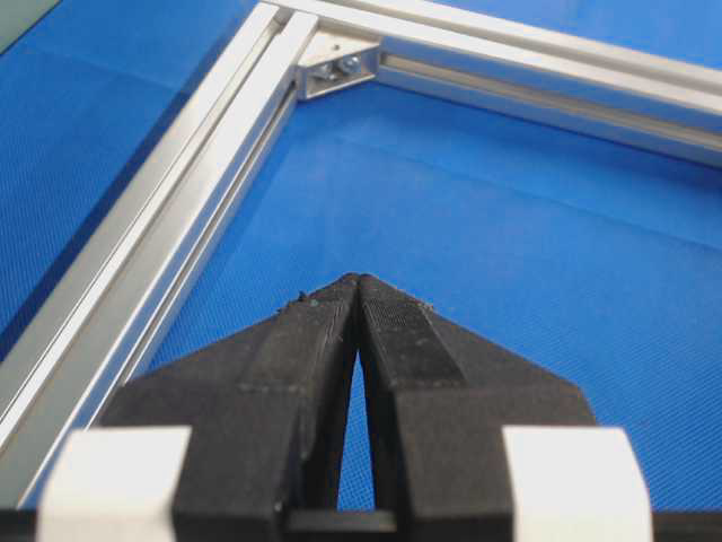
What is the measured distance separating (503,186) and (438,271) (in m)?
0.056

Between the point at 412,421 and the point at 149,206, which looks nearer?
the point at 412,421

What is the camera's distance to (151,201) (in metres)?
0.263

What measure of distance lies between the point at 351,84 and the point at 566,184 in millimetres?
108

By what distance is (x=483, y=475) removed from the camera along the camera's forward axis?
64mm

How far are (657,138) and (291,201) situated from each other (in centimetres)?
16.5

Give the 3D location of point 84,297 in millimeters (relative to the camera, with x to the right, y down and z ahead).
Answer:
(-87, 10, 236)

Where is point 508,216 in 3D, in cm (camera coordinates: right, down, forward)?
(6.6, -2.1, 29.7)

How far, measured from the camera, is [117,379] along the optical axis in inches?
9.10

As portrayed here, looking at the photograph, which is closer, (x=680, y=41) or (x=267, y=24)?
(x=267, y=24)

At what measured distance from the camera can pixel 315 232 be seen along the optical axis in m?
0.287

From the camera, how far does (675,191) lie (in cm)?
31.2

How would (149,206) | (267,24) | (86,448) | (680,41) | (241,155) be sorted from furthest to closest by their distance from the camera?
(680,41) → (267,24) → (241,155) → (149,206) → (86,448)

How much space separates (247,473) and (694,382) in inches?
9.20

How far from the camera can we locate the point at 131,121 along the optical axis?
0.320 meters

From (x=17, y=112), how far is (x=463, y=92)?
0.201m

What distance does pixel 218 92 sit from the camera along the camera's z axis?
29.9cm

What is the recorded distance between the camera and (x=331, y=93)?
33.7 centimetres

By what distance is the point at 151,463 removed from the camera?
6.5cm

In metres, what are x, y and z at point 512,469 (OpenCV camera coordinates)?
(0.015, 0.018, 0.065)

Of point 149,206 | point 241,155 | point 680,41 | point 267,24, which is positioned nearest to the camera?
point 149,206

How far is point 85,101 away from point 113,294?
12.7 centimetres

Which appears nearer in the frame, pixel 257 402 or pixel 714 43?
pixel 257 402
